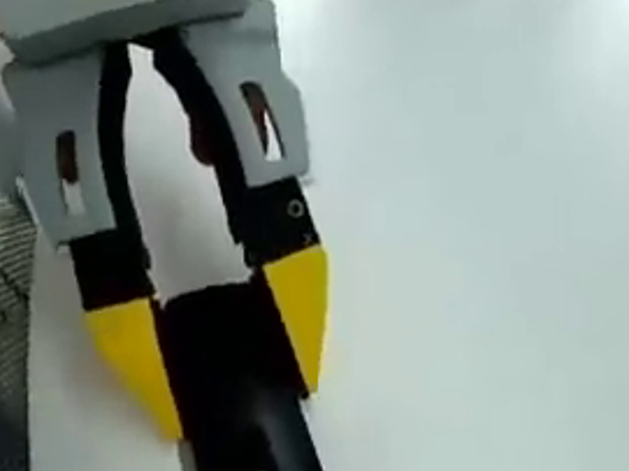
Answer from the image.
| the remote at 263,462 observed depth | 13 cm. |
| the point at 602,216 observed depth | 23 cm. |
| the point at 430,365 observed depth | 17 cm. |
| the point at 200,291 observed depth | 17 cm. |
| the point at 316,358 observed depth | 15 cm. |
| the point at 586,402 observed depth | 16 cm. |
